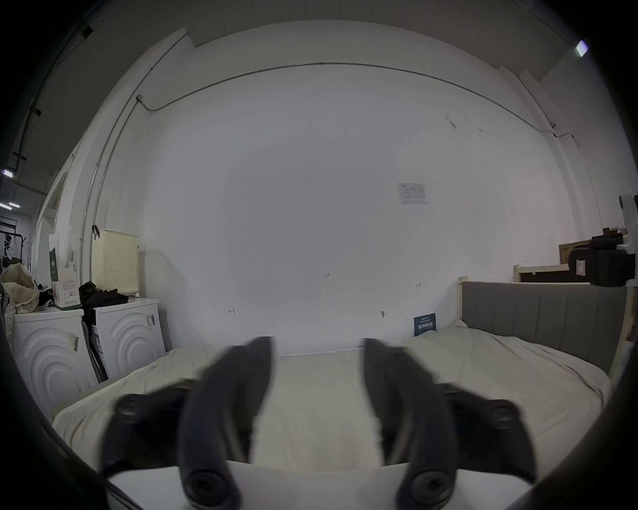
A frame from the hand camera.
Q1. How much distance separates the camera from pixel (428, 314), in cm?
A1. Roughly 112.9 cm from the viewpoint.

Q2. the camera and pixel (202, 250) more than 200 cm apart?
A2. no

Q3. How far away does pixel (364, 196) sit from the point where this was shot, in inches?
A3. I'd say 47.6 in.

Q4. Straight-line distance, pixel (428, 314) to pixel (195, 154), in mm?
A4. Roughly 2238 mm.

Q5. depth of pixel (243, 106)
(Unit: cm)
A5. I'd say 129.4 cm.

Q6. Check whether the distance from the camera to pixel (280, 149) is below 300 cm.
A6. yes

